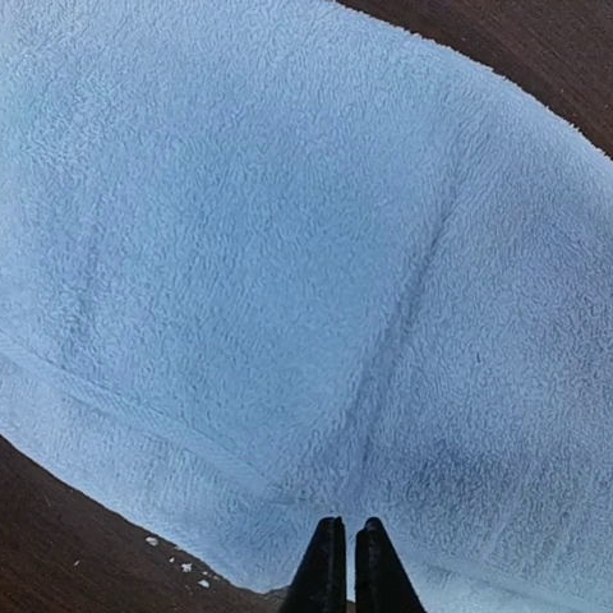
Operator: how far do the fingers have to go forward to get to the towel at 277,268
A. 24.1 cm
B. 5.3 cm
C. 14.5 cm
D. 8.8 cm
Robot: B
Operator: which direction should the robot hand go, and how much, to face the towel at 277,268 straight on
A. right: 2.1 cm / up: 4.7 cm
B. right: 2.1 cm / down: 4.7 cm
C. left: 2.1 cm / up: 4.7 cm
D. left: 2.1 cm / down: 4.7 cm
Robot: C
